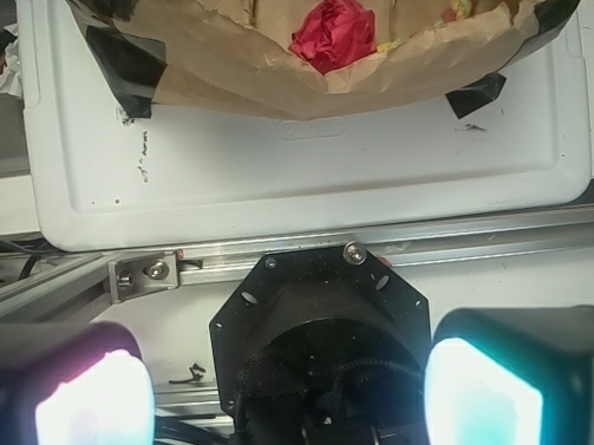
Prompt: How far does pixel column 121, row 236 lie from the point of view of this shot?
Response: 10.1 in

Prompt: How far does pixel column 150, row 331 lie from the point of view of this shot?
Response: 10.5 in

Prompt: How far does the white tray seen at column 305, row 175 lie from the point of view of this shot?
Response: 10.7 in

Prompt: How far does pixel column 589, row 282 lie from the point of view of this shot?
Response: 12.1 in

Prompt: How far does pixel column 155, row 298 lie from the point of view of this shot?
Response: 10.6 in

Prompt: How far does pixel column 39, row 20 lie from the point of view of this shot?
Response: 9.7 in

